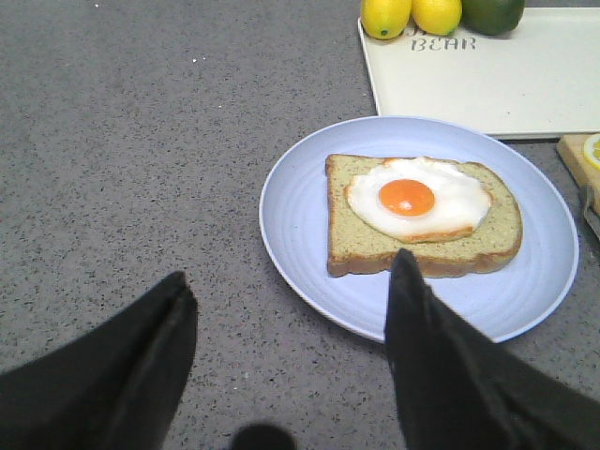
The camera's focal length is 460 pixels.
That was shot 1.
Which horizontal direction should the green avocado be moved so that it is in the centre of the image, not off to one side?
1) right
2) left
2)
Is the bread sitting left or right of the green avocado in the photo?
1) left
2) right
1)
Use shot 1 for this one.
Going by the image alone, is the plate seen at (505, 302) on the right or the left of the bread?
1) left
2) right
2)
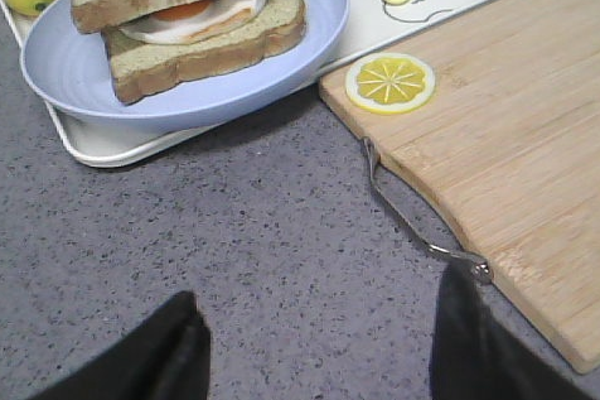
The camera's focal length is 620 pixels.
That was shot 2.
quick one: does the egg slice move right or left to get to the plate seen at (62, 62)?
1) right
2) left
2)
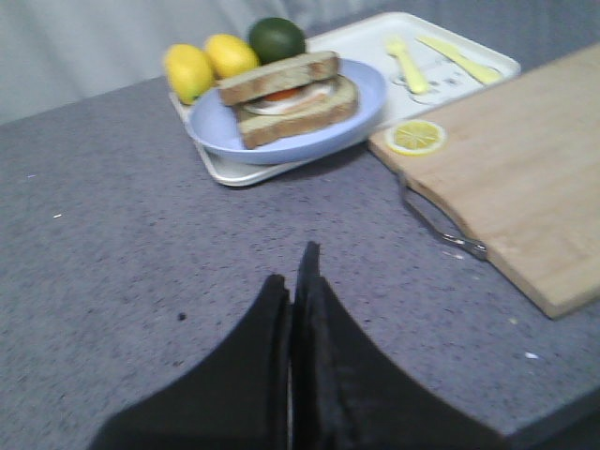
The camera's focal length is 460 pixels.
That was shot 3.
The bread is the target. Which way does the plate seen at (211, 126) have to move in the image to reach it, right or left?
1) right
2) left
1)
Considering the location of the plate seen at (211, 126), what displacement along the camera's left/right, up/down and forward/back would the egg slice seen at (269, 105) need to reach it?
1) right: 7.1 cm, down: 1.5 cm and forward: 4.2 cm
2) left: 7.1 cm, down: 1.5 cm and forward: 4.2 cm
2)
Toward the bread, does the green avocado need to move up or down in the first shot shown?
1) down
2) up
1)
